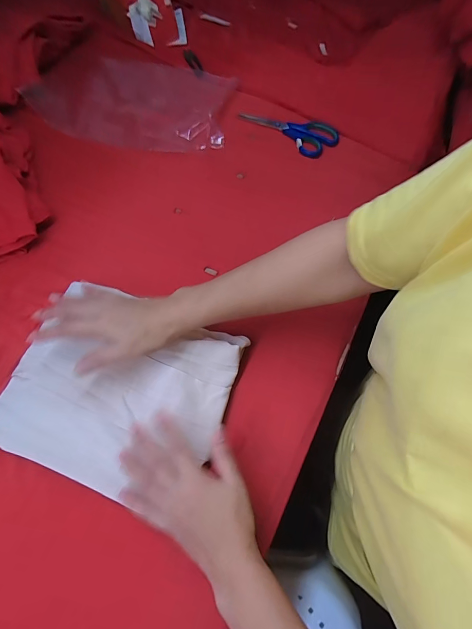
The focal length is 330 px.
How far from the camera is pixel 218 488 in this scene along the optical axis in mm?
307

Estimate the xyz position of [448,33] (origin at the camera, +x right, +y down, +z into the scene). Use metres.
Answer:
(0.377, -0.498, 0.583)

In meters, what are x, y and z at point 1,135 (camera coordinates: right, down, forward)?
(-0.391, -0.298, 0.548)

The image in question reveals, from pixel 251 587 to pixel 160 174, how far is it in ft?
1.77

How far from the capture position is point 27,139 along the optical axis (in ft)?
1.82

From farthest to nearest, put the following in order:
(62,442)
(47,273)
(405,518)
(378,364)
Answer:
1. (47,273)
2. (62,442)
3. (378,364)
4. (405,518)

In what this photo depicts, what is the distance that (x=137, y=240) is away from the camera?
0.51m

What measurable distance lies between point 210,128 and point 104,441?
1.628 feet

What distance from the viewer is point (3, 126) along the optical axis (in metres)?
0.56

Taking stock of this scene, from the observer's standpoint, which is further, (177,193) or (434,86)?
(434,86)

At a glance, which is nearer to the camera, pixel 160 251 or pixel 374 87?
pixel 160 251

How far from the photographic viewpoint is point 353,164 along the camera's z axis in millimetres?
577

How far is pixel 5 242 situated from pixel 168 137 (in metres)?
0.31

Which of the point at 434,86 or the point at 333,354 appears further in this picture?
the point at 434,86

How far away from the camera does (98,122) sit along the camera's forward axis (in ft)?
1.96

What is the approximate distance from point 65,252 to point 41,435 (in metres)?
0.26

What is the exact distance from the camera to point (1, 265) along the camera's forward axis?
18.57 inches

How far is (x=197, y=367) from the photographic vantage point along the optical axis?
394 millimetres

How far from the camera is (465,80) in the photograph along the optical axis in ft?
2.08

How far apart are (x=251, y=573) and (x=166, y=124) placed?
658 millimetres

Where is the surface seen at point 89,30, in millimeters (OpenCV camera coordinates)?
(-292, -565, 653)

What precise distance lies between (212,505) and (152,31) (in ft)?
2.78

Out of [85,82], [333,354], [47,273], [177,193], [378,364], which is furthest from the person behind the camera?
[85,82]
